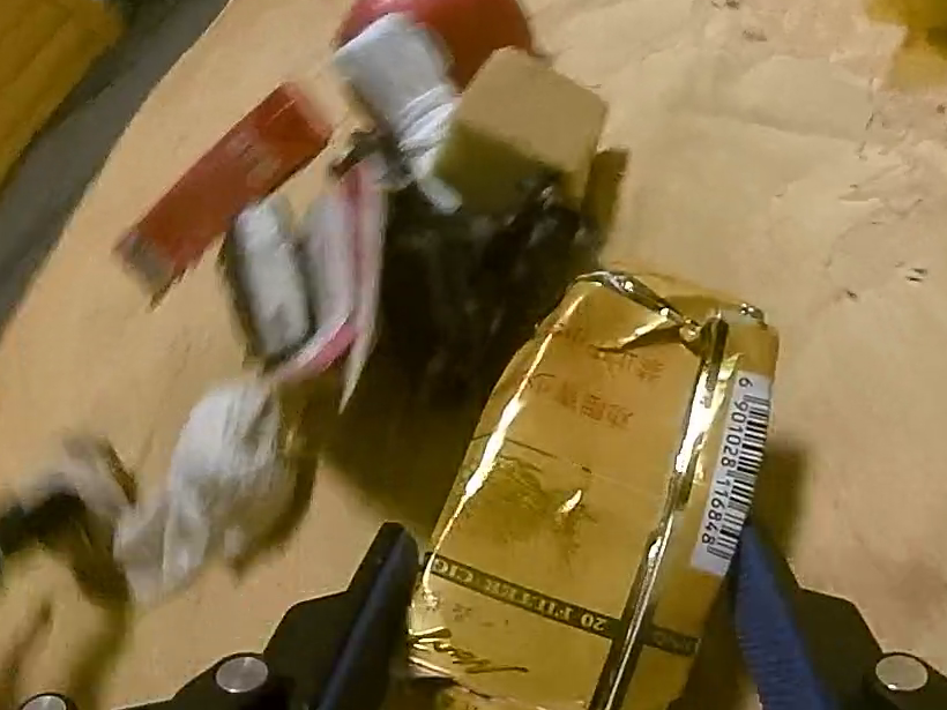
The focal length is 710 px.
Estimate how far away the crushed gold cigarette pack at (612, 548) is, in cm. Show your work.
Actual span ≈ 4.9 cm
Edges: (448, 492), (723, 587)
Apparent span = √((723 - 448)² + (587 - 492)²) = 291 px
Distance = focal length · actual span / apparent span = 710 · 4.9 / 291 = 12.0 cm
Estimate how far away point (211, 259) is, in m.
0.337
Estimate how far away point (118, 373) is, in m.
0.332
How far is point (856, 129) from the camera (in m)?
0.189
